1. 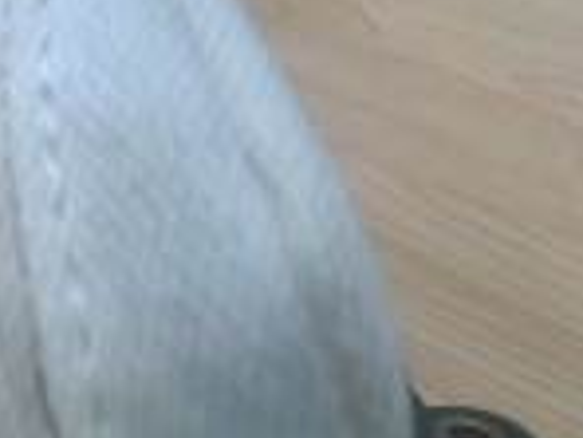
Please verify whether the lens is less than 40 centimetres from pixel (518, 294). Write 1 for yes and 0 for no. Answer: 1
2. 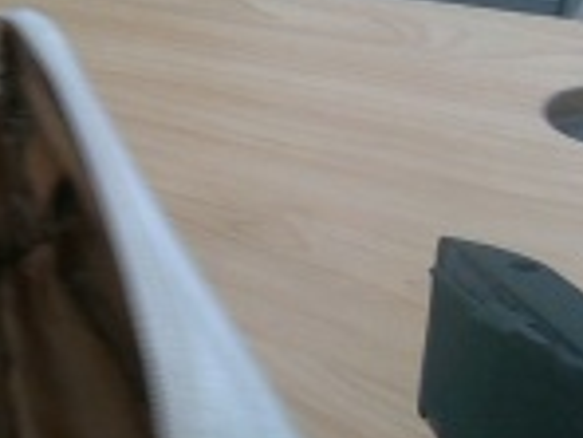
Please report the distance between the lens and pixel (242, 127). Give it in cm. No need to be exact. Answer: 38
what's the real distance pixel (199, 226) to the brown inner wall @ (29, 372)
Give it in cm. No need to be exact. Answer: 10
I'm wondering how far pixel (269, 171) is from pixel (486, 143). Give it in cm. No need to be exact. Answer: 9
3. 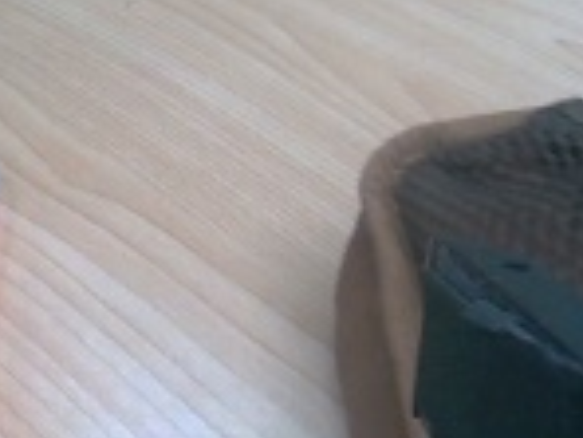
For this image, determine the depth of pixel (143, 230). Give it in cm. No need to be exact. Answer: 25
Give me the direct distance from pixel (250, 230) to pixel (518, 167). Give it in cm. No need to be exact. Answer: 9
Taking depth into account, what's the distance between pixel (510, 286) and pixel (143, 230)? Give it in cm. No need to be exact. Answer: 17
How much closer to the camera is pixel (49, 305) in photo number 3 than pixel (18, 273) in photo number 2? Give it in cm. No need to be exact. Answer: 5
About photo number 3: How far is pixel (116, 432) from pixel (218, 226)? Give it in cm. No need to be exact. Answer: 8
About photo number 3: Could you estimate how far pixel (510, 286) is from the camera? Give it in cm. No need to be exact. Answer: 9
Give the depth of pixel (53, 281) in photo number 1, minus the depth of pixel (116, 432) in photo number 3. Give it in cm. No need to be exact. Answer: -14
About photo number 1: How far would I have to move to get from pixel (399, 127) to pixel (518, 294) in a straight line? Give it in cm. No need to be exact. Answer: 6
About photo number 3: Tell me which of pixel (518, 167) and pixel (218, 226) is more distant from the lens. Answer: pixel (218, 226)
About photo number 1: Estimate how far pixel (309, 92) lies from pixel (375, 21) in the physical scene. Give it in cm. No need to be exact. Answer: 4
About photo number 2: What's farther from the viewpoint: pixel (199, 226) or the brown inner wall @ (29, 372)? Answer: pixel (199, 226)
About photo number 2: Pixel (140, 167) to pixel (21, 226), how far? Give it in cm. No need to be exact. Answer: 9
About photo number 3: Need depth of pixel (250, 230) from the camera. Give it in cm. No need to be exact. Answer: 25
